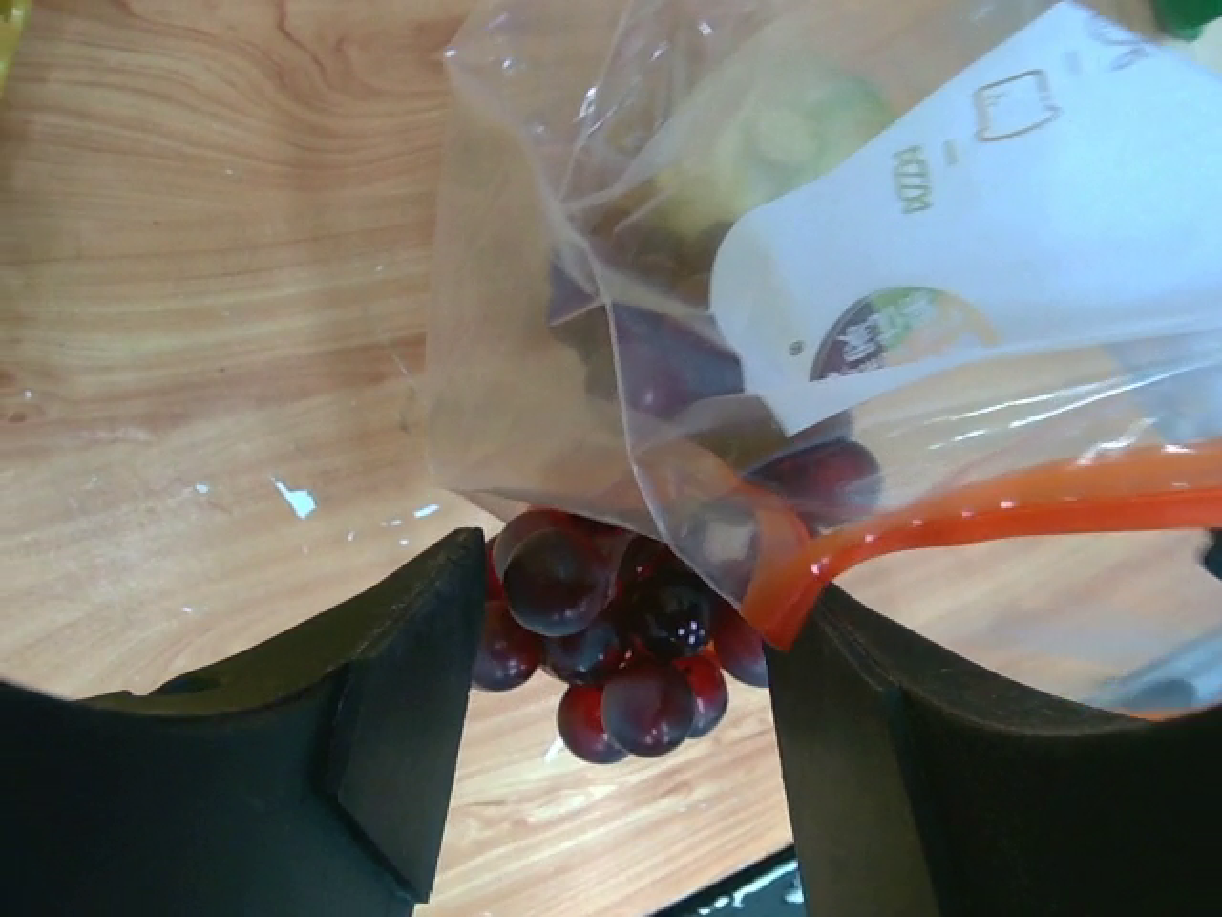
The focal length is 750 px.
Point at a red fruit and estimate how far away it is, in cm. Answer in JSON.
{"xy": [579, 715], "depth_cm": 16.3}
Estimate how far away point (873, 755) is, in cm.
7.8
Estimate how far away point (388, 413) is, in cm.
25.0
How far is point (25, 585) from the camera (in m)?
0.217
